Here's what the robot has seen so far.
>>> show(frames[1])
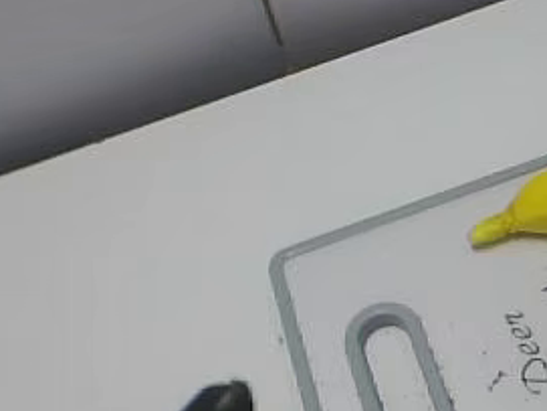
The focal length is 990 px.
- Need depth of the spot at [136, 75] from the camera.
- 67.3cm
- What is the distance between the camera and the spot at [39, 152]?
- 70.6cm
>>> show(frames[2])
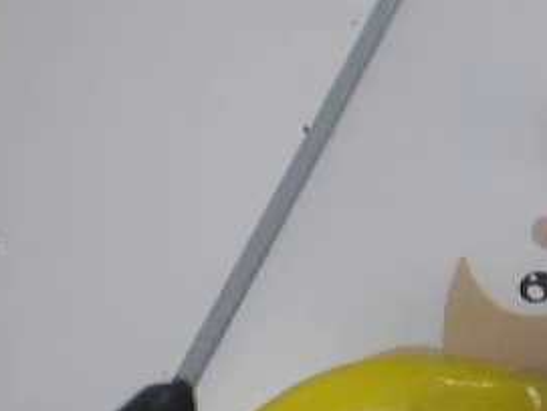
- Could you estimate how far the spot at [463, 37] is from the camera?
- 31.3cm
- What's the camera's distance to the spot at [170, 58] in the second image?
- 34.5cm
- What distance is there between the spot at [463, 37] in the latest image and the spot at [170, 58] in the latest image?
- 10.1cm
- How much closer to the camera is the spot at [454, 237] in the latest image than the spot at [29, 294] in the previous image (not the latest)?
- 31.7cm
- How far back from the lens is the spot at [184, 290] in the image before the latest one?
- 57.1cm
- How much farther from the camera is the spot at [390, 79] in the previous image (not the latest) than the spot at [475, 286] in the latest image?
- 32.6cm
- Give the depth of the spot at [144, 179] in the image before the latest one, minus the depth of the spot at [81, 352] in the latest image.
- 31.4cm
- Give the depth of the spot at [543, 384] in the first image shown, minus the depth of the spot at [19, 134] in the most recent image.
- 9.9cm
